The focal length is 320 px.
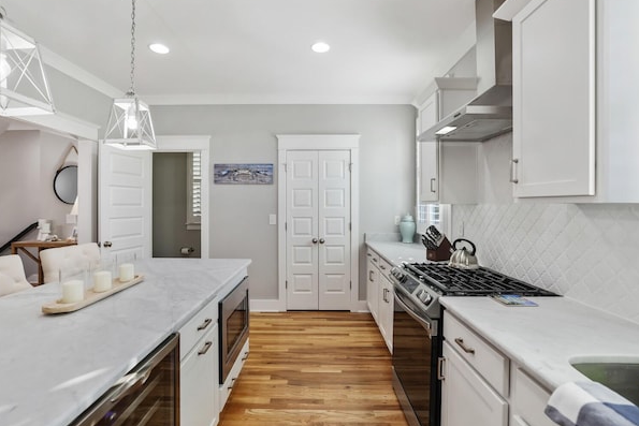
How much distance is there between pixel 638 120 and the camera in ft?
3.31

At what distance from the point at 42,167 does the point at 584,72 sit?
21.6 feet

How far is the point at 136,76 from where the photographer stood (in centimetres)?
345

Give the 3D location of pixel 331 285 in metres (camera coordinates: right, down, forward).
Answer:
(0.15, 0.94, 4.07)

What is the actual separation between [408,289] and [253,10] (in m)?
2.20

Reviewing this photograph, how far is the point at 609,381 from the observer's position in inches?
37.6

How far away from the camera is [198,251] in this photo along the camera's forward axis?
16.2ft

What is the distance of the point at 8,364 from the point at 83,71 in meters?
3.44

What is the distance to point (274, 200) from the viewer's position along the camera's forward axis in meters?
4.08

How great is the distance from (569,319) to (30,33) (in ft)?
13.4

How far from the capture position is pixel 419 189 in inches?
115

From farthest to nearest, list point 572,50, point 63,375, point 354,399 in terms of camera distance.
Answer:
point 354,399, point 572,50, point 63,375

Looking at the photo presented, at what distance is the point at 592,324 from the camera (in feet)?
4.02

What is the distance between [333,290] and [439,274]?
219 centimetres

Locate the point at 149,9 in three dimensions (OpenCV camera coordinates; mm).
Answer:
(-1222, -1470, 2267)

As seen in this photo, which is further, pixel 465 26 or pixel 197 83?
pixel 197 83

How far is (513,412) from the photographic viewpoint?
104cm

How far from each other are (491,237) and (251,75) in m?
2.84

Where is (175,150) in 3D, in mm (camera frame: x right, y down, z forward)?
(-1871, -810, 4094)

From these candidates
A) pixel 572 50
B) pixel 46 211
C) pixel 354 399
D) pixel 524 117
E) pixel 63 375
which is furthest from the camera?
pixel 46 211

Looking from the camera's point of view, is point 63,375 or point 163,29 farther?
point 163,29

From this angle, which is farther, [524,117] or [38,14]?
[38,14]

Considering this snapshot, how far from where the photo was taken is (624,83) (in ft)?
3.28
